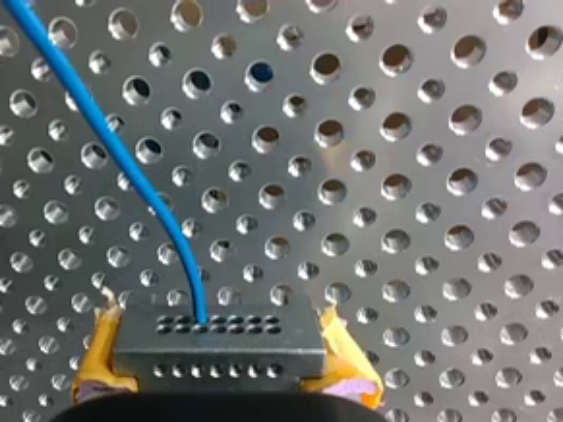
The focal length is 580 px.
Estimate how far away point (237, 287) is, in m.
0.22
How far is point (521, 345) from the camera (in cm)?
21.2
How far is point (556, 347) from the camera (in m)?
0.21
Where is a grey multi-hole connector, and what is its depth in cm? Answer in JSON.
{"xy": [256, 351], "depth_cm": 11.1}
